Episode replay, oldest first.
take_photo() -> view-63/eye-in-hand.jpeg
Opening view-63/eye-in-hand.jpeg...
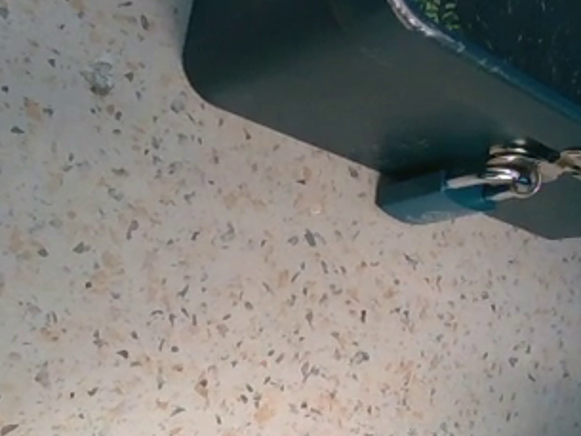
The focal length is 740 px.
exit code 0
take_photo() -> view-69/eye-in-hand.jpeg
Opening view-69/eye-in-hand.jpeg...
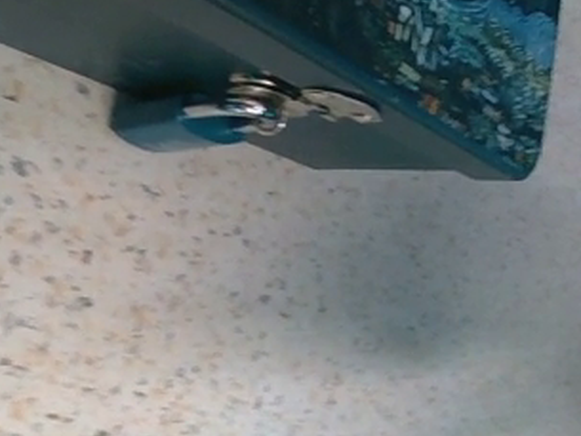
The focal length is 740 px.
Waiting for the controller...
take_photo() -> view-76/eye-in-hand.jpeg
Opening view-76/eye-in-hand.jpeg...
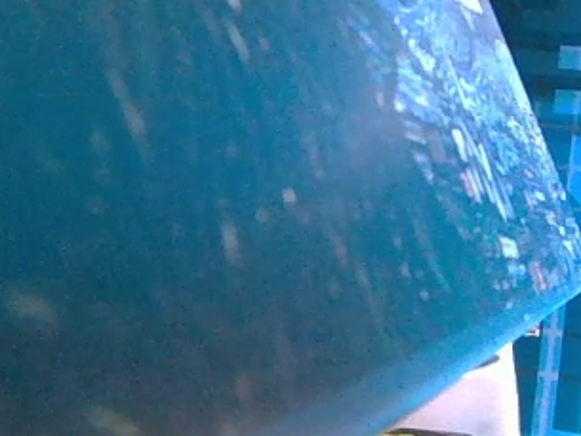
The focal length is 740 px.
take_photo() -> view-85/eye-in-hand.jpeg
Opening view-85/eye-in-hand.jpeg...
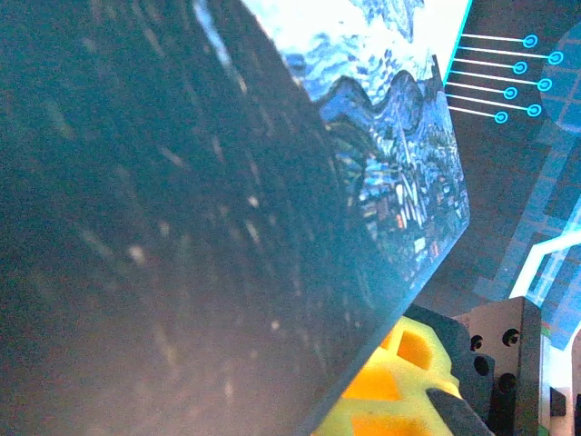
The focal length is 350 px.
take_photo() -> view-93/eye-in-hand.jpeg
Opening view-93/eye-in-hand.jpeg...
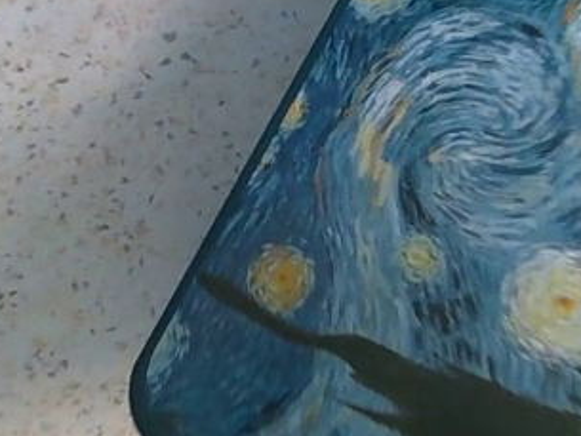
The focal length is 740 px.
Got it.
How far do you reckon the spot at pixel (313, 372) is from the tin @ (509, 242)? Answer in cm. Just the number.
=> 4.6
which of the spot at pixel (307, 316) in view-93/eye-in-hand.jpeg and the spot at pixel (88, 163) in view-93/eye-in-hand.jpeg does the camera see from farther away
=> spot at pixel (88, 163) in view-93/eye-in-hand.jpeg
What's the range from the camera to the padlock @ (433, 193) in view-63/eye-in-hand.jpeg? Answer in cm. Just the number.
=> 20.9
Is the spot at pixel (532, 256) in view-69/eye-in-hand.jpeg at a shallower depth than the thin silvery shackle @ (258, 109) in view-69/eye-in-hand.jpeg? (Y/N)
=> N.
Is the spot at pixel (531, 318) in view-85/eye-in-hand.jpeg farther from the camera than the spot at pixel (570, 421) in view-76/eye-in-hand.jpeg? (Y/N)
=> N.
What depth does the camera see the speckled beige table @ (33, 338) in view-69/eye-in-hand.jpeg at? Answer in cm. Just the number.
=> 17.6
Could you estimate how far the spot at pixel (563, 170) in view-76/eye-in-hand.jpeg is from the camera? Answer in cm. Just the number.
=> 68.3
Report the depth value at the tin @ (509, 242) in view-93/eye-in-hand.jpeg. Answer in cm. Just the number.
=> 14.8
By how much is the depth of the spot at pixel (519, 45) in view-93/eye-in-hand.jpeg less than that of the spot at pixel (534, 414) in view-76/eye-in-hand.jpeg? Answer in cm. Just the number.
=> 49.5
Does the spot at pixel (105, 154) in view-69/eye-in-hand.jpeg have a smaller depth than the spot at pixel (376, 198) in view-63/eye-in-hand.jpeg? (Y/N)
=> Y.
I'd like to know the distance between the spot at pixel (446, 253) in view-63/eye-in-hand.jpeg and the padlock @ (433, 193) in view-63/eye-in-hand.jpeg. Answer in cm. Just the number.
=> 4.0
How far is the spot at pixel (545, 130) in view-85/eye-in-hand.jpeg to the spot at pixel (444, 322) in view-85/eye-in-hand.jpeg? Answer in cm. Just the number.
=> 54.8
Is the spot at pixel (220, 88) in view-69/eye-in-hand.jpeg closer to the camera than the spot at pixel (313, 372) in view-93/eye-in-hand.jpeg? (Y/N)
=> N.
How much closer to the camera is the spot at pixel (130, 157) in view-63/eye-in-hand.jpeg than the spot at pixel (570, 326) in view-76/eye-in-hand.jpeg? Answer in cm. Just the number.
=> 48.2
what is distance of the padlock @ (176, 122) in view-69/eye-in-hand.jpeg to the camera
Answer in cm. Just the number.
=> 17.7
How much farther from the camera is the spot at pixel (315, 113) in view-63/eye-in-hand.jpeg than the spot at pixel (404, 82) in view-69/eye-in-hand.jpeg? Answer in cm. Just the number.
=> 2.7
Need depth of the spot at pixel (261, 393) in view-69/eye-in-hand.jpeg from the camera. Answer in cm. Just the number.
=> 24.3
